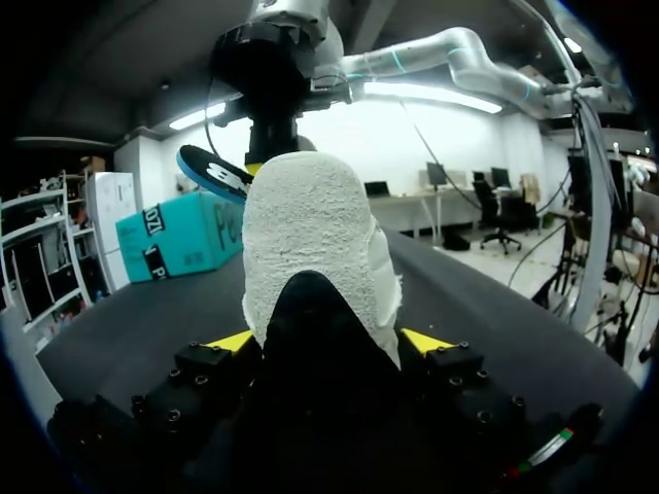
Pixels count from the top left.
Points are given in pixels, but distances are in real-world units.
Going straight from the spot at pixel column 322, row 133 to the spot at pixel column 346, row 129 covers 0.37 m.
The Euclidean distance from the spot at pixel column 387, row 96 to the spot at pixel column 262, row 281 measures 3.88 m.
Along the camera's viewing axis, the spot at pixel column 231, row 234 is 0.49 m out.
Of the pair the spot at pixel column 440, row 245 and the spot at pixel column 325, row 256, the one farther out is the spot at pixel column 440, row 245.
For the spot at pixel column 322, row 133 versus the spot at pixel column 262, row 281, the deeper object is the spot at pixel column 322, row 133.
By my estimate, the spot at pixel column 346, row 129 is 2.89 m from the camera.
